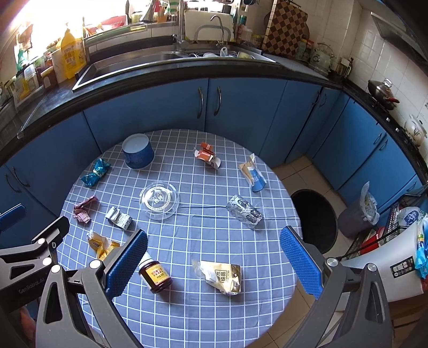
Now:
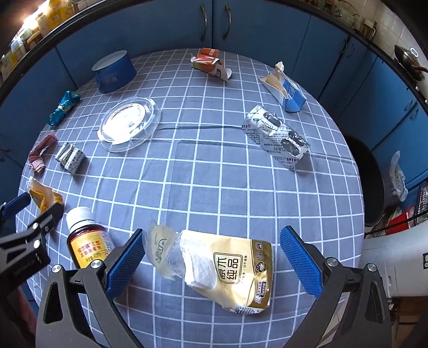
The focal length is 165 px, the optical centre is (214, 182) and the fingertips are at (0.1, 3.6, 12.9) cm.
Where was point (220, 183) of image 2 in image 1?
[215, 239]
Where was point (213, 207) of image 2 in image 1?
[212, 250]
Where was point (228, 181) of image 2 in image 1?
[219, 237]
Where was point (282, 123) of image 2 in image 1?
[247, 205]
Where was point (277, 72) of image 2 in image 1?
[250, 162]
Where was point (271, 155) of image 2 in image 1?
[241, 222]
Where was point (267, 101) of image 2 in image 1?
[242, 184]
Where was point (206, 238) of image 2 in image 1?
[211, 264]
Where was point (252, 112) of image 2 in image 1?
[231, 199]
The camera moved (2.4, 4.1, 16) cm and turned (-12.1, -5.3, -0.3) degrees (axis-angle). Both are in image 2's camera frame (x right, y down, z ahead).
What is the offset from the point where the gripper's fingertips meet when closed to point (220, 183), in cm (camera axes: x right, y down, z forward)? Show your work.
Match in image 1: (215, 239)
Lens distortion: too large to triangulate
Depth by eye ≈ 15.0 cm
Right of the camera = (x − centre x) × depth ÷ focal length = (220 − 214) × 15.0 ÷ 165 = 0.5 cm
Down from the camera = (y − centre y) × depth ÷ focal length = (183 − 182) × 15.0 ÷ 165 = 0.1 cm
From the fingertips = (right, down, depth) − fingertips = (0.5, 0.1, 15.0) − (0.1, 3.6, 12.9) = (0.4, -3.5, 2.1) cm
Is that point where the fingertips would close? no
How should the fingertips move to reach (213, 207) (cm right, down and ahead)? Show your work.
Match in image 1: (212, 250)
Lens distortion: small
Corrected for the turn = (212, 250) rotated by (12.1, 5.3, 0.3) degrees = (227, 212)
Disparity in x = 227 − 213 = 14 px
Pixels from centre = 227 − 214 = 13 px
Depth = (focal length × move right − pixels from centre × move ahead) ÷ disparity = (165 × 2.4 − 13 × 16) ÷ 14 = (396 − 208) ÷ 14 = 188 ÷ 14 = 13.4 cm
Right of the camera = (x − centre x) × depth ÷ focal length = (213 − 214) × 13.4 ÷ 165 = -0.1 cm
Down from the camera = (y − centre y) × depth ÷ focal length = (207 − 182) × 13.4 ÷ 165 = 2.0 cm
From the fingertips = (right, down, depth) − fingertips = (-0.1, 2.0, 13.4) − (0.1, 3.6, 12.9) = (-0.2, -1.6, 0.5) cm
Is that point where the fingertips would close? maybe
